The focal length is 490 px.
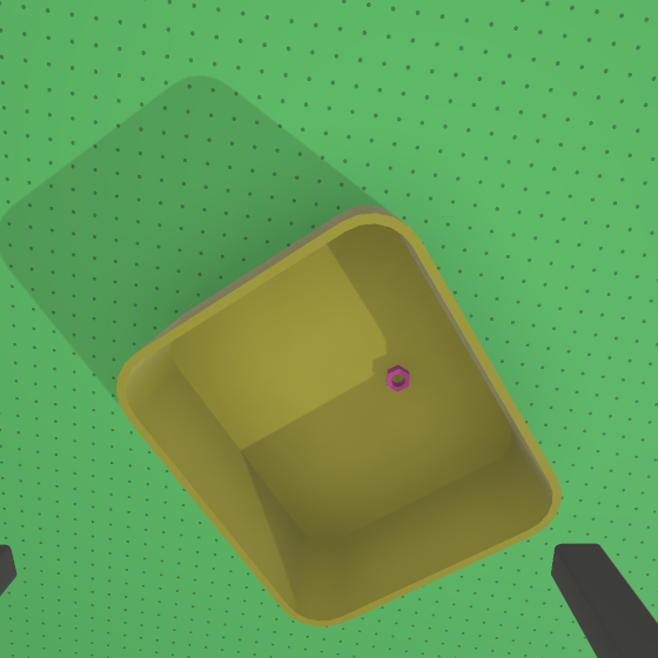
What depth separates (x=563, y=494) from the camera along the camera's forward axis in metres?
0.240

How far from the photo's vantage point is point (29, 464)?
9.68 inches

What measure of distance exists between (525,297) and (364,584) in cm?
14.2

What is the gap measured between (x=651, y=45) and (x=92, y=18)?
0.210m

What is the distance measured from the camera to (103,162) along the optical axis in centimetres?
20.2

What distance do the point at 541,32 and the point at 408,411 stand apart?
16.1 cm

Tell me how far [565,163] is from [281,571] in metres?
0.206

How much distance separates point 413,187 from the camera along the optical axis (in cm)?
20.0

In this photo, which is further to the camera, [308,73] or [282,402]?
[282,402]

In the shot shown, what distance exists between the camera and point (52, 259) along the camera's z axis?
0.704 ft

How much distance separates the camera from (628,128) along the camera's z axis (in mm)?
191

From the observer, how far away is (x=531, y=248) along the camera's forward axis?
0.206 m

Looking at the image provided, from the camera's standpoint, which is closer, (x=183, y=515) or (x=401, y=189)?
(x=401, y=189)

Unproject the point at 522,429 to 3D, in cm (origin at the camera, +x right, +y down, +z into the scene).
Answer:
(6.9, 3.6, 17.5)

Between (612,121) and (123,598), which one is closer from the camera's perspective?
(612,121)

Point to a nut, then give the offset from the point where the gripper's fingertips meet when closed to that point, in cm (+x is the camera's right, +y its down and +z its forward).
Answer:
(402,382), offset (4.1, -1.8, 13.1)

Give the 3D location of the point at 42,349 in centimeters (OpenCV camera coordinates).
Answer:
(-13.2, 1.0, 22.7)

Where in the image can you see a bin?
[330,425]

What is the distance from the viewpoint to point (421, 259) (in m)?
0.159
